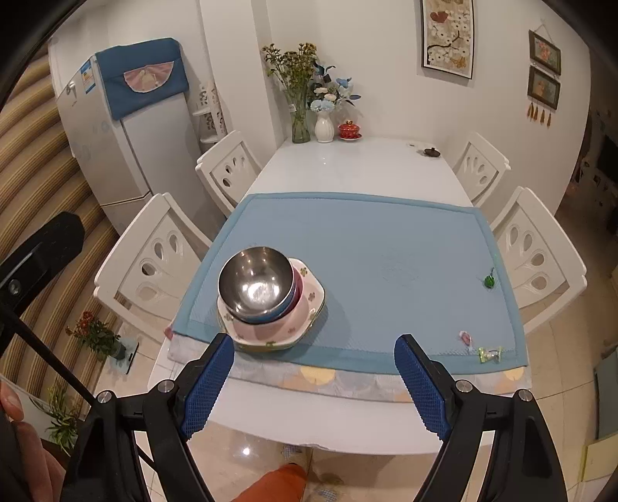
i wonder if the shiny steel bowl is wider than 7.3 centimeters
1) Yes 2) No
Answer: 1
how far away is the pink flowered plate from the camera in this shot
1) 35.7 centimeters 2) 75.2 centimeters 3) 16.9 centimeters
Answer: 1
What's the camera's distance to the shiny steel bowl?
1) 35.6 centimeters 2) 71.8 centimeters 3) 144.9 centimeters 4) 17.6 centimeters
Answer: 1
